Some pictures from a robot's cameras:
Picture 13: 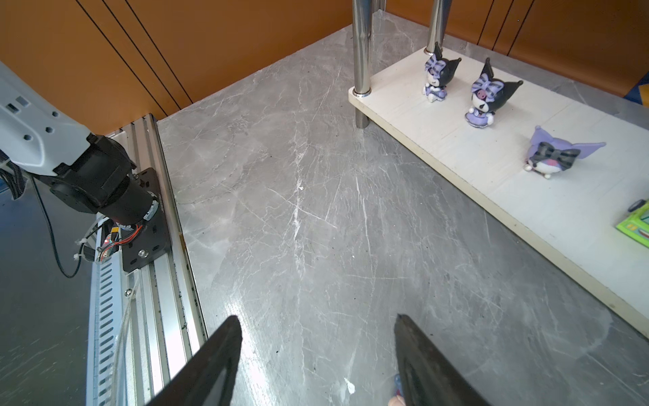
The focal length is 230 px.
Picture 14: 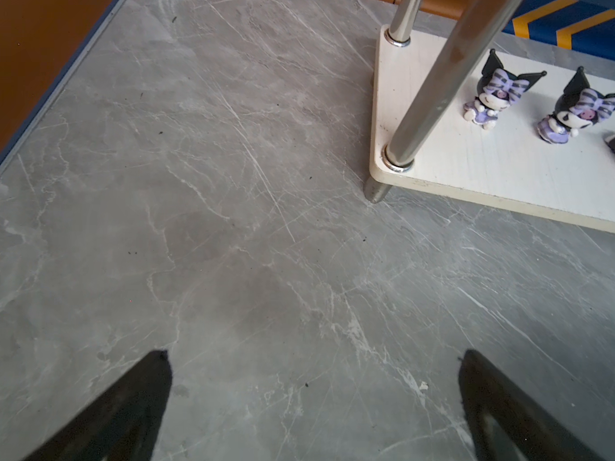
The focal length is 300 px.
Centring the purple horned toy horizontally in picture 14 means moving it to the left.
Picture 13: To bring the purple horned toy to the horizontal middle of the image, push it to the left.
